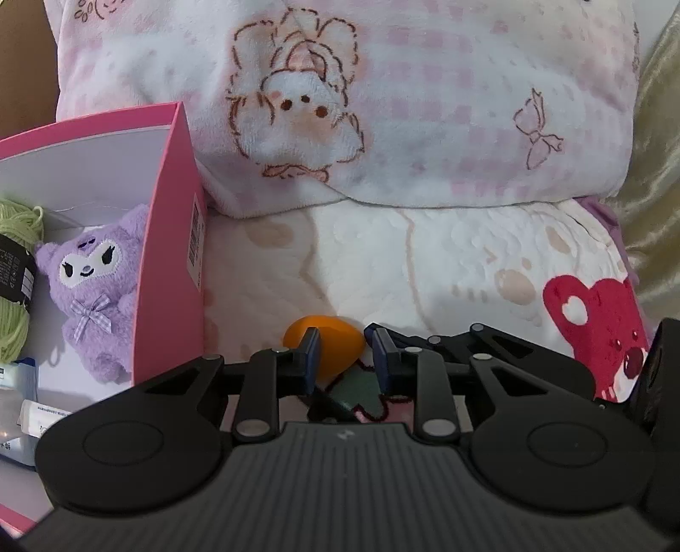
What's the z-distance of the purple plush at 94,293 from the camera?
Depth: 0.147 m.
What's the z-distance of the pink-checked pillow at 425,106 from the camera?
Depth: 0.209 m.
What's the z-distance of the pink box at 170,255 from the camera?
Depth: 0.123 m.
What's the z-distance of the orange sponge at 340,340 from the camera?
Depth: 0.178 m.
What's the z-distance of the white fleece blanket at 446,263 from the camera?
Depth: 0.246 m.
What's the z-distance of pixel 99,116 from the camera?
Depth: 0.119 m.
